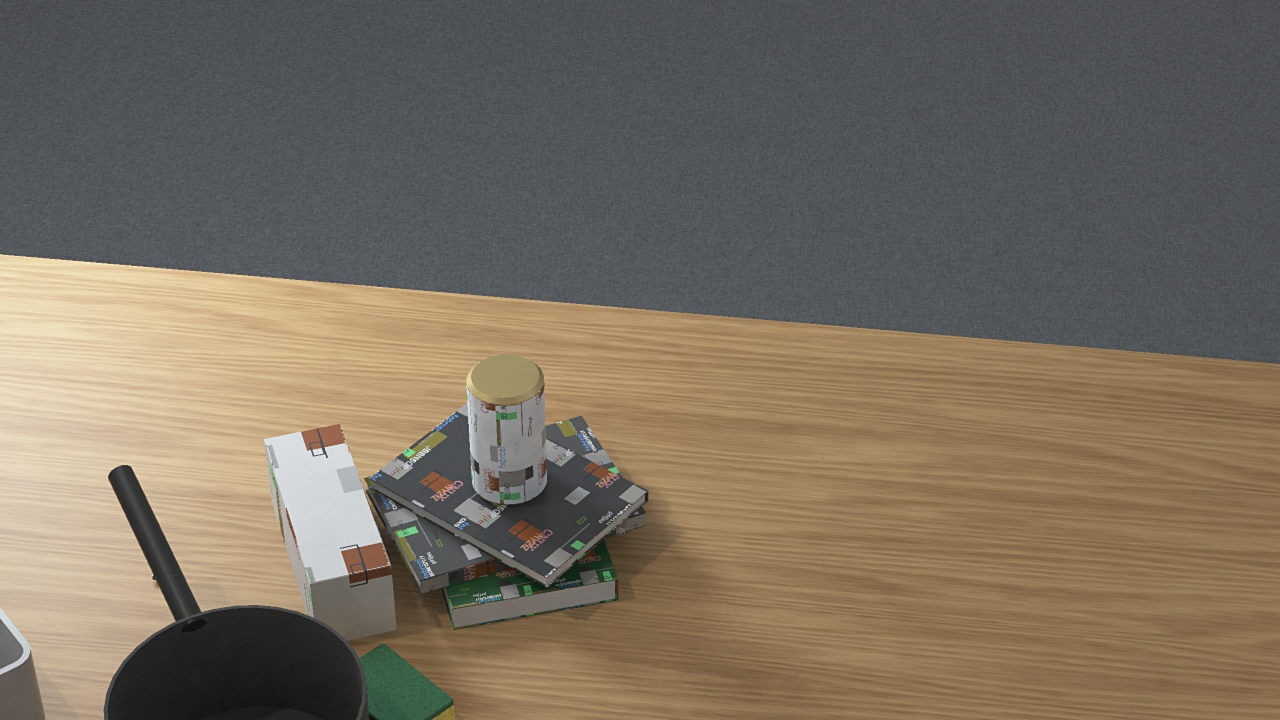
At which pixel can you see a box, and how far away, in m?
(330, 532), 2.104 m

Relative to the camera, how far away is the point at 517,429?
82.90 inches

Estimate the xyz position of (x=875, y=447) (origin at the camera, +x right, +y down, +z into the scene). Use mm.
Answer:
(218, 81, 2306)

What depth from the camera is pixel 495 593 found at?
2.119 meters

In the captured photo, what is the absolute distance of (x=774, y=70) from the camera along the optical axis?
4481 millimetres

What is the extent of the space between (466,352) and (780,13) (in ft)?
7.710

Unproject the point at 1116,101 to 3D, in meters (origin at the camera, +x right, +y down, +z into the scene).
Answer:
(0.844, -0.458, 4.403)

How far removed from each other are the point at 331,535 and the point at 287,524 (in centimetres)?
6.0

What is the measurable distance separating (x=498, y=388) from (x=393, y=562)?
20.3cm

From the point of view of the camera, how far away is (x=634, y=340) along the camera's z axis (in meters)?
2.429

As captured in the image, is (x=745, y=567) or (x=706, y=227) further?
(x=706, y=227)

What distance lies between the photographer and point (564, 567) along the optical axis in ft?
6.941

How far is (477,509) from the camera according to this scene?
2.159 meters

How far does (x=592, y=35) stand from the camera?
457.4cm

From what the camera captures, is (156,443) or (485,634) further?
(156,443)

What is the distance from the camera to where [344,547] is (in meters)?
2.090

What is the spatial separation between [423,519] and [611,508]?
0.540 feet
